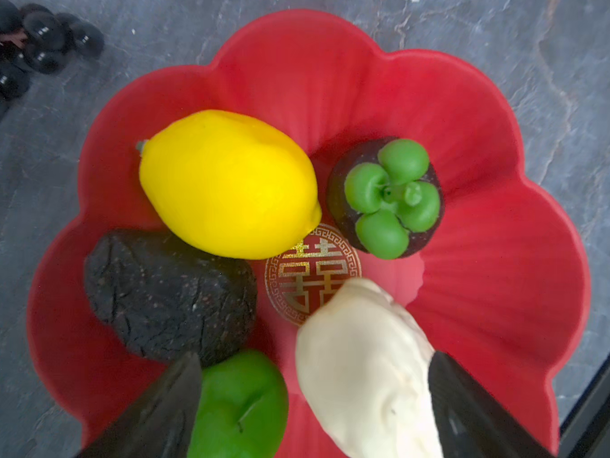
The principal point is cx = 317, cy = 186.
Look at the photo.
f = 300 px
Using camera axes x forward, y right, z up, what displacement in millimeters would take the gripper's fingertips to the yellow lemon?

(31, -37, 56)

Please report the offset of the apple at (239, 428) from the fingertips as a signed x, y, z triple in millimeters along the camera axes x forward, y right, z up.

(33, -33, -44)

